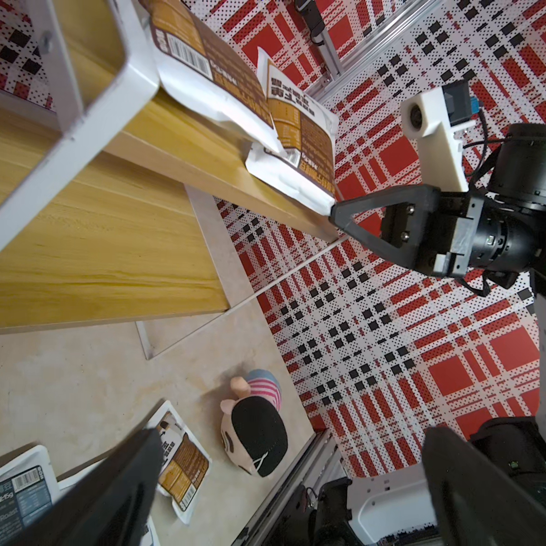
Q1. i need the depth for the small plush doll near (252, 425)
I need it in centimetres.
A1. About 47.2 cm.

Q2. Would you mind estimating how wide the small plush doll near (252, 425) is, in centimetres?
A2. About 9.5 cm.

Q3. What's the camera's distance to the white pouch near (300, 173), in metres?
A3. About 0.224 m.

